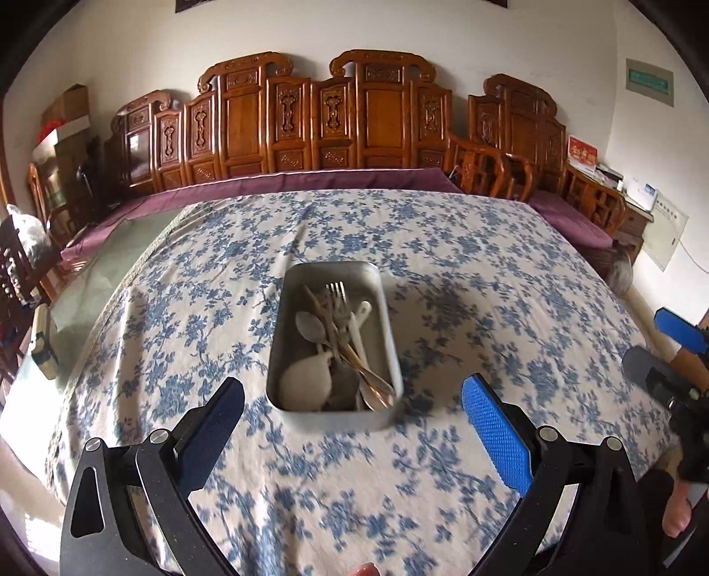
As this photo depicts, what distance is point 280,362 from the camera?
27.9 centimetres

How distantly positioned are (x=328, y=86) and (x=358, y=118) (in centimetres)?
23.4

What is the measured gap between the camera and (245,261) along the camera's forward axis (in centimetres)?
45.8

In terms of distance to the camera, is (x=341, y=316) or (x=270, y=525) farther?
(x=341, y=316)

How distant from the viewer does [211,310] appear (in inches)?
14.54

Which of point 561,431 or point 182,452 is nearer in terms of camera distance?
point 182,452

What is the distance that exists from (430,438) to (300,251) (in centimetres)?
37.2

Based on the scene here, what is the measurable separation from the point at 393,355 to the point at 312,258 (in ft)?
0.846

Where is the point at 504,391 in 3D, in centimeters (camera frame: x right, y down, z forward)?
(18.0, 10.7, 27.6)

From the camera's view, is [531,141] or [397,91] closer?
[397,91]

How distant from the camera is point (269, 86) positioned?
0.988 meters

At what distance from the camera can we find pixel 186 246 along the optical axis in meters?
0.505

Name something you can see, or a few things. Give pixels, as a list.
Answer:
- grey metal tin [385, 328]

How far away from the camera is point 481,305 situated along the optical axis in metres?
0.383

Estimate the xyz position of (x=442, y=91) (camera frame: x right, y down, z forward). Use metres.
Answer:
(0.447, -1.059, 1.022)

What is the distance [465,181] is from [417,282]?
2.845 feet

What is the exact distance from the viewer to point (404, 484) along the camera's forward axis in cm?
20.9

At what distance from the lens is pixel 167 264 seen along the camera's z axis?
0.462 metres
